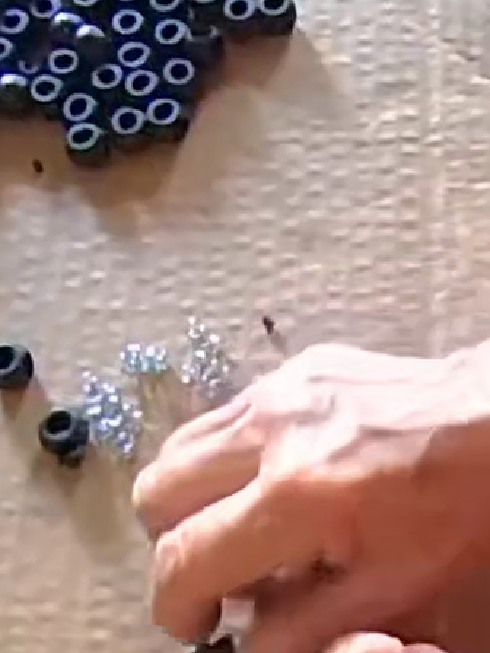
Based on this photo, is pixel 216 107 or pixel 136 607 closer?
pixel 136 607

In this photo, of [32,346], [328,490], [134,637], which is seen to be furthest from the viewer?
[32,346]

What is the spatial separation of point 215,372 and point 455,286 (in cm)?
8.7

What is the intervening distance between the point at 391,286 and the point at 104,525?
123 mm

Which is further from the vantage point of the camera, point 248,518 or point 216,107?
point 216,107

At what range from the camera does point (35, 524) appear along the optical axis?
0.329m

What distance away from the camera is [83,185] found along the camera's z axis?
1.250 ft

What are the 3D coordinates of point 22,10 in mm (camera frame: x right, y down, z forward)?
(-86, -122, 405)

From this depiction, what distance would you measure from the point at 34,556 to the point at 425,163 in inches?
7.45

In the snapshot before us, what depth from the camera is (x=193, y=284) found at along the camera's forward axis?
1.175ft

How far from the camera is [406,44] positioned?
392 mm

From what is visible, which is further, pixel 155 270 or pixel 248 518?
pixel 155 270

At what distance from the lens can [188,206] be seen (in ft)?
1.223

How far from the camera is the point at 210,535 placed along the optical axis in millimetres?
256

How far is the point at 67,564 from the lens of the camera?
0.322 m

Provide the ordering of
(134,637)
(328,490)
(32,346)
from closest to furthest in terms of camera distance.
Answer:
(328,490), (134,637), (32,346)

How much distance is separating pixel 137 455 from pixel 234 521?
0.086 metres

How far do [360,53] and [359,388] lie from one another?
171mm

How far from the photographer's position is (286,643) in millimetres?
276

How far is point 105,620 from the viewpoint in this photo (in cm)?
31.2

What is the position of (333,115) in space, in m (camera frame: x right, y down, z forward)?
(0.033, -0.078, 0.381)

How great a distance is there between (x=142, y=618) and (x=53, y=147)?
174 mm

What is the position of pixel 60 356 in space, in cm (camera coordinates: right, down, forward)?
(-6.2, 1.0, 35.2)
